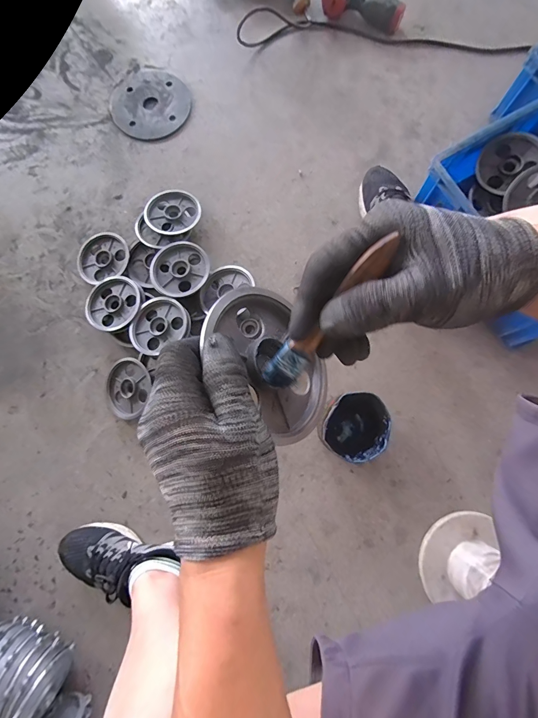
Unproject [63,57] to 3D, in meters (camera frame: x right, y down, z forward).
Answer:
(-0.540, -0.792, 0.880)

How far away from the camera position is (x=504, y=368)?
71.4cm

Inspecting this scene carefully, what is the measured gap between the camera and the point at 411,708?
0.288 metres

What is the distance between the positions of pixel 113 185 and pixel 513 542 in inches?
39.80

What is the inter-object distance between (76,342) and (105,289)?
13.4 cm

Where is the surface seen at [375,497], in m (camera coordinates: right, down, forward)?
(0.215, 0.278, 0.676)

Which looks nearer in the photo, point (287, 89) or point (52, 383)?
point (52, 383)

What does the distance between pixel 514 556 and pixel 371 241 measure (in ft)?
1.376

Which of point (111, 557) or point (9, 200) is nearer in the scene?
point (111, 557)

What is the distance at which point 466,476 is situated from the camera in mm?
680

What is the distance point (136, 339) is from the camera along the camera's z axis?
689 millimetres

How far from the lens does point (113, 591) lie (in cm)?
55.4

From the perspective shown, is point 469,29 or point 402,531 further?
point 469,29

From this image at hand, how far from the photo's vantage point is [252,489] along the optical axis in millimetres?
184

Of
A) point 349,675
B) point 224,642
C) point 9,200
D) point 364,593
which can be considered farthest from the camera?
point 9,200

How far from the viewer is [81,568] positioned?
24.36 inches

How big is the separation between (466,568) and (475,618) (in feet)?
0.920

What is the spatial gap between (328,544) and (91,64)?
129.4 centimetres

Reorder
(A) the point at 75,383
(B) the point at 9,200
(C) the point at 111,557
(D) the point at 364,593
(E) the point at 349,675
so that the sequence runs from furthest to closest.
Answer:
(B) the point at 9,200 > (A) the point at 75,383 > (D) the point at 364,593 > (C) the point at 111,557 > (E) the point at 349,675

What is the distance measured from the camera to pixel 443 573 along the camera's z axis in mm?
635

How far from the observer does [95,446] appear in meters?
0.712

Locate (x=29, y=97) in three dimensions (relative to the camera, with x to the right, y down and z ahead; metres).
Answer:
(-0.614, -0.671, 0.862)

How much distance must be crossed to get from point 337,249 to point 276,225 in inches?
25.20
